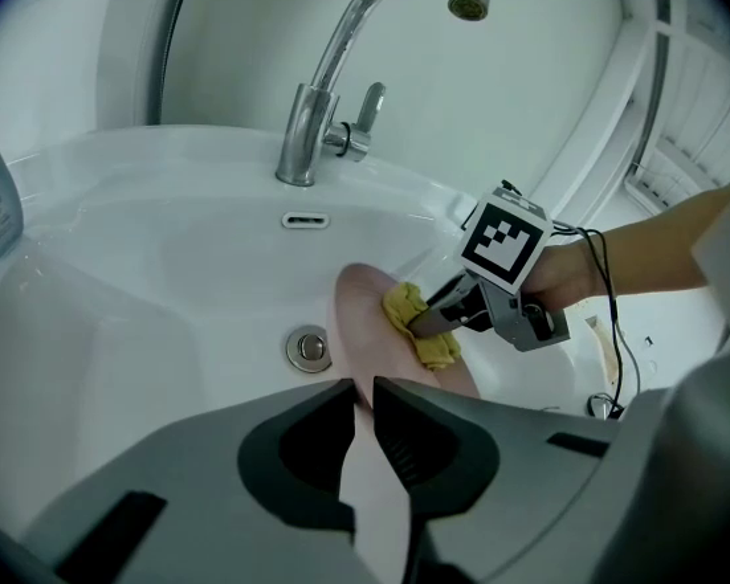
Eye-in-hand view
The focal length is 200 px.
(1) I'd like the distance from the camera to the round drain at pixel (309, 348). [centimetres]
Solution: 23.6
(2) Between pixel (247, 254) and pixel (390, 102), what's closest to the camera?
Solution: pixel (247, 254)
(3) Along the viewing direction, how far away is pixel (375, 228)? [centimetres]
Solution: 26.2
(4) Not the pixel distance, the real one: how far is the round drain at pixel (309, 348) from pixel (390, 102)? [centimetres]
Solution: 48.4
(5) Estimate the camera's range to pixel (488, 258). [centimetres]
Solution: 14.5
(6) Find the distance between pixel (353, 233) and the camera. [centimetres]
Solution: 24.8
